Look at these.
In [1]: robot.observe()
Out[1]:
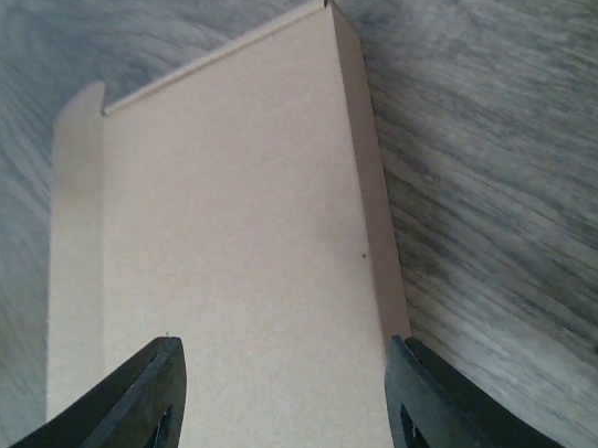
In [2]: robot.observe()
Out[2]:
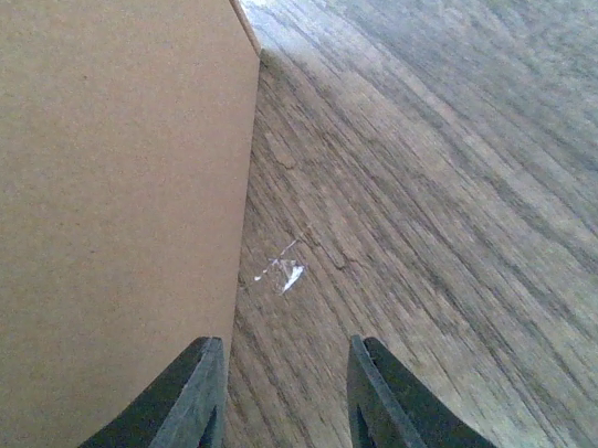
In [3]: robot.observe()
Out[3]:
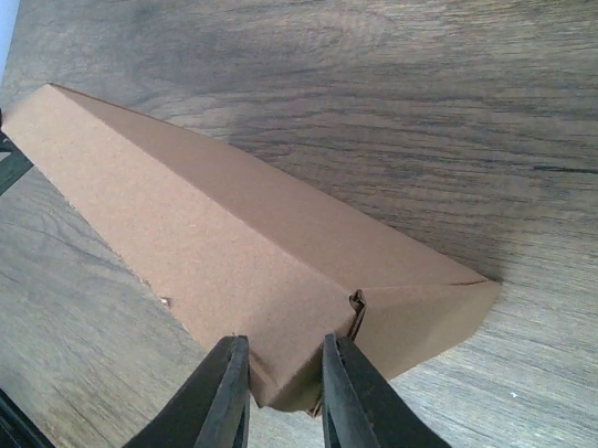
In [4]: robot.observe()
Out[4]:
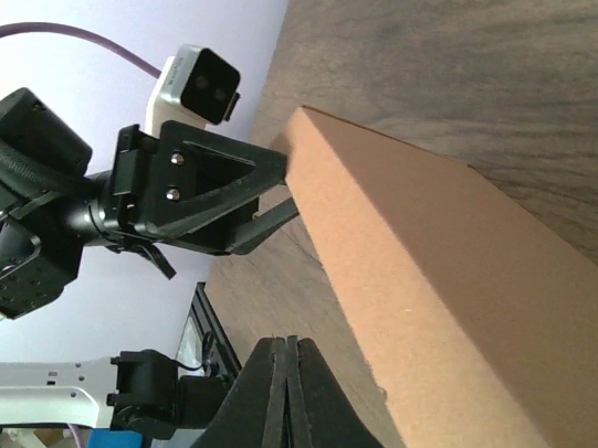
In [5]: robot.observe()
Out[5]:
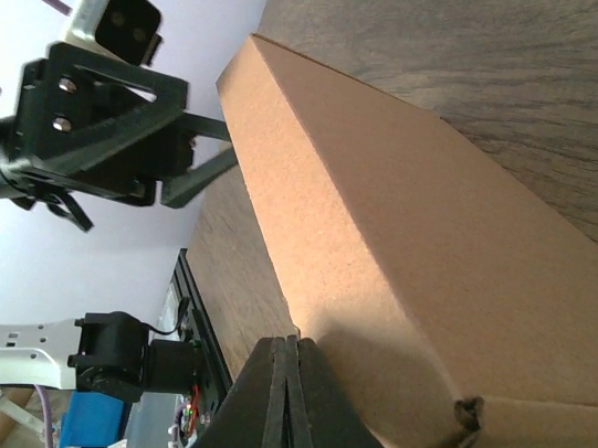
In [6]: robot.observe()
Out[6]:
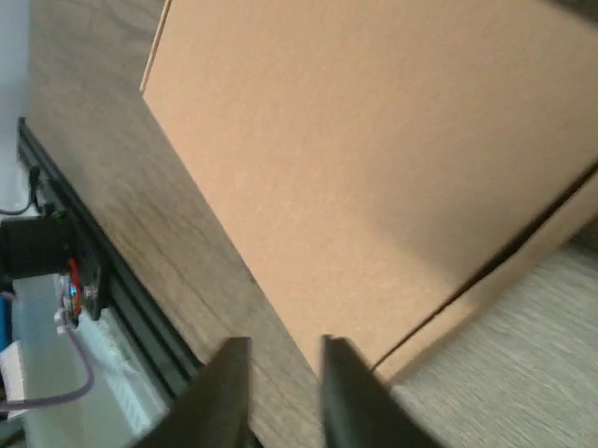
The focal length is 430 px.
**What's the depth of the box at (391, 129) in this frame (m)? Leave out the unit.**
0.125

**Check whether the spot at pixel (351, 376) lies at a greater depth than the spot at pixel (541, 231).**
No.

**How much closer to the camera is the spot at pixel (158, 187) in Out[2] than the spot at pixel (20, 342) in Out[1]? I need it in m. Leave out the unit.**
0.184

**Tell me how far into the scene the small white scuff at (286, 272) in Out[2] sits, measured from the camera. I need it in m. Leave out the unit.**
0.161

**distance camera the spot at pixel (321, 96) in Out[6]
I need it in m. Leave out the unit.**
0.143

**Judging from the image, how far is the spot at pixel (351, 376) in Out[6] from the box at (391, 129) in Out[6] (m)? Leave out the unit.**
0.076

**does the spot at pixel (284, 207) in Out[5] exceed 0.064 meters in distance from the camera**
Yes.

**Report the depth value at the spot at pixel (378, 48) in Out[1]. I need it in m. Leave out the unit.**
0.180

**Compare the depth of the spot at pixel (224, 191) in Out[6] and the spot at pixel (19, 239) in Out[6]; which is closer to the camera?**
spot at pixel (224, 191) in Out[6]

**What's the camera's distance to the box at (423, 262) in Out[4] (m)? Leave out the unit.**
0.134

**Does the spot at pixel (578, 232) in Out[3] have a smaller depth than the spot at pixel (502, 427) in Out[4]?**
No.

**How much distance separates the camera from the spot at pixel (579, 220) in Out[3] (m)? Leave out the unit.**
0.187

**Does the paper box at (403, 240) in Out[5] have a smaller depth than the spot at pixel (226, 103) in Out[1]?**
Yes.

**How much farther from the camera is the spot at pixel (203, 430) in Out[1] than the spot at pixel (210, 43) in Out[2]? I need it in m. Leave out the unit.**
0.028

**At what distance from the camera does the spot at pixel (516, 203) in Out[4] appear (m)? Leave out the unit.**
0.255

